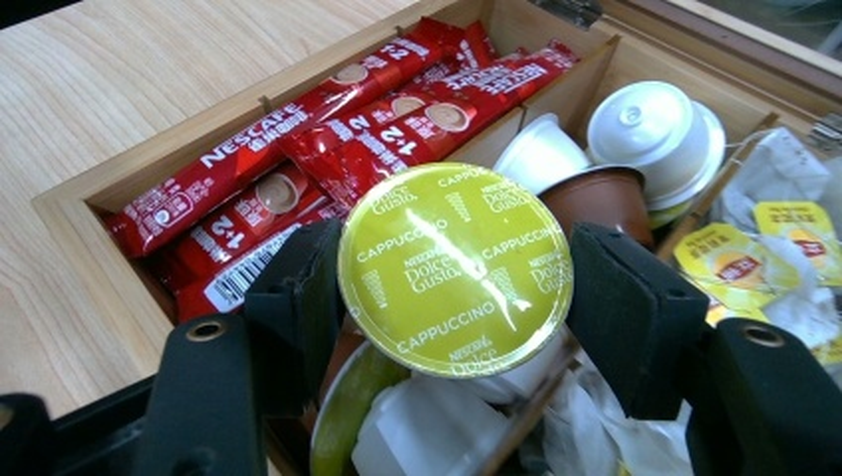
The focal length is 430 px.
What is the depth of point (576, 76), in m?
0.182
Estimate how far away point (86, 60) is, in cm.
28.8
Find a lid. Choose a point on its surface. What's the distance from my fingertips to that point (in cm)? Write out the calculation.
Where the fingertips would meet: at (454, 262), depth ≈ 11.2 cm
Lid: at (457, 264), depth ≈ 8.3 cm
Forward = object depth − fingertip depth = 8.3 − 11.2 = -2.9 cm
Right of the fingertips ≈ -0.2 cm
Down from the fingertips ≈ -0.1 cm
Distance = √(forward² + right² + down²) = √((-2.9)² + (-0.2)² + (-0.1)²) = 2.9 cm
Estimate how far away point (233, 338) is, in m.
0.063
